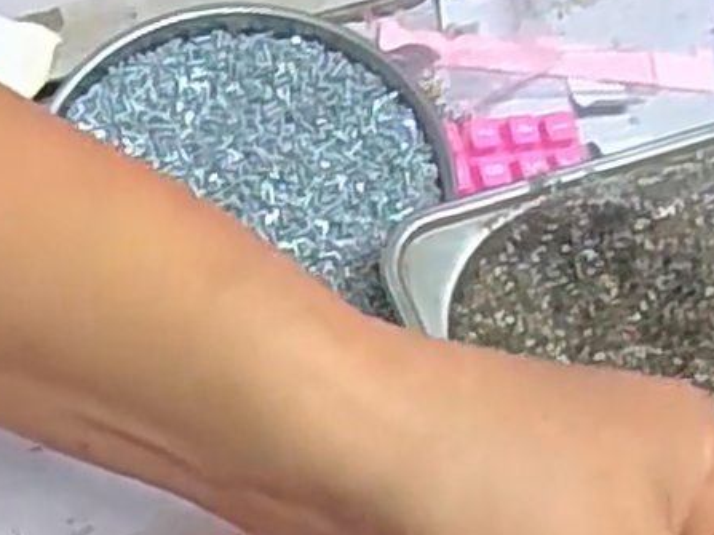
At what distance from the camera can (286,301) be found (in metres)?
0.220

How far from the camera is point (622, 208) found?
0.352m

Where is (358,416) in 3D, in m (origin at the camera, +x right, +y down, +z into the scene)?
(0.000, 0.028, 0.214)

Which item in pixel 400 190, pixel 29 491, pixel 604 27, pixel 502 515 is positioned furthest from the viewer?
pixel 604 27

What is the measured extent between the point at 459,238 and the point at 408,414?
5.67 inches

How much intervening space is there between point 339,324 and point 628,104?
23.5 cm

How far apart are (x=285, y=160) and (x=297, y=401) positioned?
183 mm

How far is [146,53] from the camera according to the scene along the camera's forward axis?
39.2cm

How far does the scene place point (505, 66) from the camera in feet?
1.388

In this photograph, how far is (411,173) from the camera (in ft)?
1.258

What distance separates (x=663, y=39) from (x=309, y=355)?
275mm

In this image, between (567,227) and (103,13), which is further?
(103,13)

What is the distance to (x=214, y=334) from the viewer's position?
21.5 centimetres

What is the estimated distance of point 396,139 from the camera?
0.388 meters

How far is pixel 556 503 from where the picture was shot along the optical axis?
0.674 feet

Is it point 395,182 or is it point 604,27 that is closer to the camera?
point 395,182

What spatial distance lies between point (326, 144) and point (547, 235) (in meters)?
0.084

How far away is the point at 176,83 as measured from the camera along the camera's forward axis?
0.392m

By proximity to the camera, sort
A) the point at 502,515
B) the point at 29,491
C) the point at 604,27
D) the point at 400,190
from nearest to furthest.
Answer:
the point at 502,515 < the point at 29,491 < the point at 400,190 < the point at 604,27

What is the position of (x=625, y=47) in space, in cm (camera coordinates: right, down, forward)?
(10.1, -8.3, 43.3)

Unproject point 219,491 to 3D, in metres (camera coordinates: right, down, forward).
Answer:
(-0.028, 0.045, 0.232)

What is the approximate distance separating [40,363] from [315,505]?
0.064m

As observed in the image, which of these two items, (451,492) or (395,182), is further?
(395,182)
